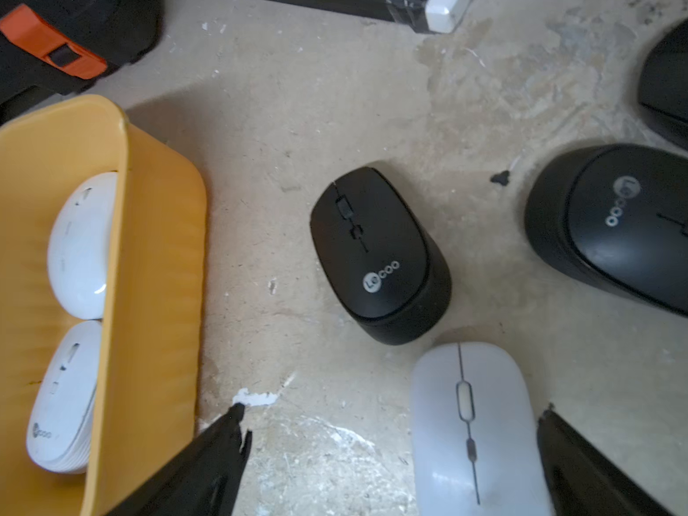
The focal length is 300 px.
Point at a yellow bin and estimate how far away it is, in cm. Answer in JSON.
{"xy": [77, 140], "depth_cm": 21.4}
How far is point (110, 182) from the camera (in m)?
0.234
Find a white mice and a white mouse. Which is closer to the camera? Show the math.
White mice: at (480, 482), depth ~ 13.2 cm
White mouse: at (77, 254), depth ~ 21.4 cm
Depths: 13.2 < 21.4
Closer: white mice
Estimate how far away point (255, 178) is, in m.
0.217
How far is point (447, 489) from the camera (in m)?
0.135
